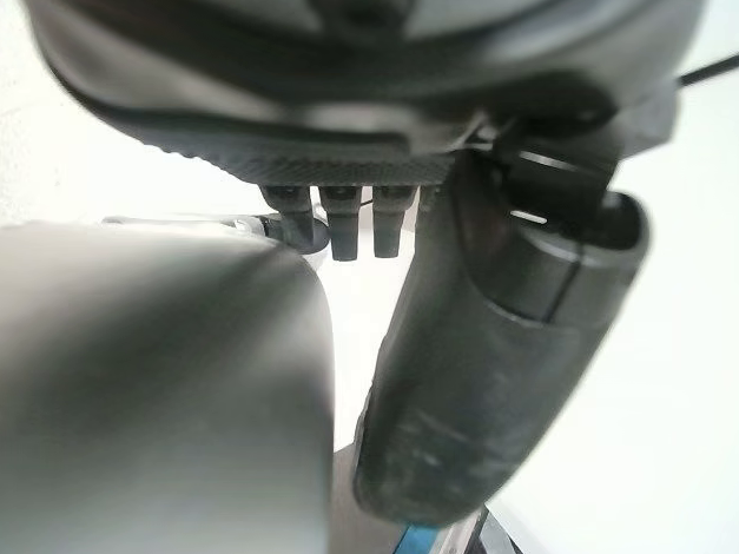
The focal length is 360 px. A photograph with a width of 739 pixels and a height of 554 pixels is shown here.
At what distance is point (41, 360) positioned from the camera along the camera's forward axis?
2.63 inches

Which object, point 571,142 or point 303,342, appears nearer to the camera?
point 571,142

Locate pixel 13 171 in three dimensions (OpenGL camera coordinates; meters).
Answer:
(-0.587, 0.173, -0.621)

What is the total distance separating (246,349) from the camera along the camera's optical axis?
0.087 meters

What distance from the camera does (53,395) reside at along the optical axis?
0.063 m

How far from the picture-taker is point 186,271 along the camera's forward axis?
0.094 meters

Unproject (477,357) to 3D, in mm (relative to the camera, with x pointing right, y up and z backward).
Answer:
(16, -12, -52)

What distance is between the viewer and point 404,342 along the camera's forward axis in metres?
0.061

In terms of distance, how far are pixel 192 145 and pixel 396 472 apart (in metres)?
0.074

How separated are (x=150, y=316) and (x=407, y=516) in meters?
0.074

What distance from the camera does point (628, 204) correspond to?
0.160ft

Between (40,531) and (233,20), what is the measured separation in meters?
0.070

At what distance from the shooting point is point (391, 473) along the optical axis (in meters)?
0.072

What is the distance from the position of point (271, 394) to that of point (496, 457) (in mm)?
50

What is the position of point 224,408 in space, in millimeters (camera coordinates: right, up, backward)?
(-30, -27, -74)

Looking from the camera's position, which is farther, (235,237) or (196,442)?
(235,237)

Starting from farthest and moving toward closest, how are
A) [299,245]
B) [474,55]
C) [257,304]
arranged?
[299,245], [257,304], [474,55]

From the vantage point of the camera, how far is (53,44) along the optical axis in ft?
0.159

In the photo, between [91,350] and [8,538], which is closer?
[8,538]

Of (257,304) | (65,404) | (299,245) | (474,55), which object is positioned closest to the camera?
(474,55)

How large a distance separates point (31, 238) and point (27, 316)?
0.033 meters

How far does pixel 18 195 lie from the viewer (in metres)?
0.624
